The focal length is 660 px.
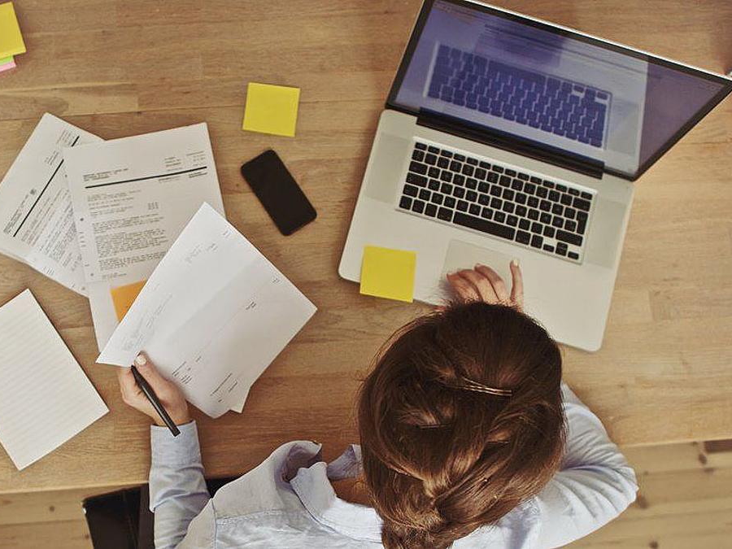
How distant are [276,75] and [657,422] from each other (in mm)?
802

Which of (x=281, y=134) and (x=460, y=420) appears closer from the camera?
(x=460, y=420)

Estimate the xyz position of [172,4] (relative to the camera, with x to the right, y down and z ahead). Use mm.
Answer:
(-313, -436, 1073)

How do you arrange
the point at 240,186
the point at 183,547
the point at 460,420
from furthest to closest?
the point at 240,186 → the point at 183,547 → the point at 460,420

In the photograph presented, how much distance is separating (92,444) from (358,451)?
394 millimetres

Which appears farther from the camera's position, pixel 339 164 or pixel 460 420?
pixel 339 164

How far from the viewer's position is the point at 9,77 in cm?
105

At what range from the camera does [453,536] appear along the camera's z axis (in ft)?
2.13

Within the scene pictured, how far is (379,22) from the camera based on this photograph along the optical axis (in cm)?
109

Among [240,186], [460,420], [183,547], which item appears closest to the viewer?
[460,420]

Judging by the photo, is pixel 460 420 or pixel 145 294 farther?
pixel 145 294

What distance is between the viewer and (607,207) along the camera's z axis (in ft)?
3.37

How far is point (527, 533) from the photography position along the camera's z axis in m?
0.86

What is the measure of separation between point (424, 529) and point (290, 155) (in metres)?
0.62

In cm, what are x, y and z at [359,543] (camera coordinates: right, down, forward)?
(-1, 32, 80)

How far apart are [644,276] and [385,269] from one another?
0.41 metres

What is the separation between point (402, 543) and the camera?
67 centimetres

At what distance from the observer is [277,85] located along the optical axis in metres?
1.06

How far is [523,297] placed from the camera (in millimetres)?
998

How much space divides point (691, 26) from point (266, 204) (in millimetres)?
767

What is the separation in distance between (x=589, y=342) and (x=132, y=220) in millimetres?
711

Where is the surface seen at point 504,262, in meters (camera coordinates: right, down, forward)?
(0.21, -0.02, 1.01)

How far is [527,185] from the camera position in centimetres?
102
